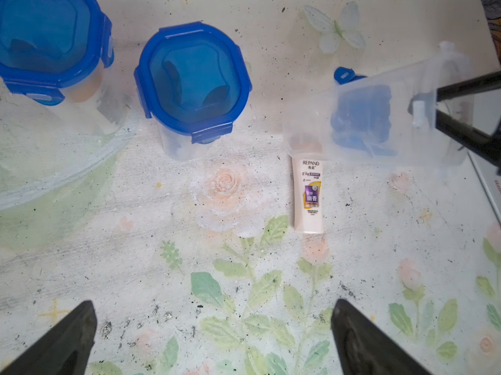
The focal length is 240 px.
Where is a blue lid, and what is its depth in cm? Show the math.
Pixel: (192, 79)
Opposite edges: (142, 51), (244, 107)
Size in the image = √((244 − 142)² + (107 − 51)²) = 116 px
Physical size ≈ 8.5 cm
Distance from the camera = focal length × physical size / size in the image = 240 × 8.5 / 116 = 17.6 cm
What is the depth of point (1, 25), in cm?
16.2
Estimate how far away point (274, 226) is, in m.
0.331
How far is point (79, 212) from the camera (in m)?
0.288
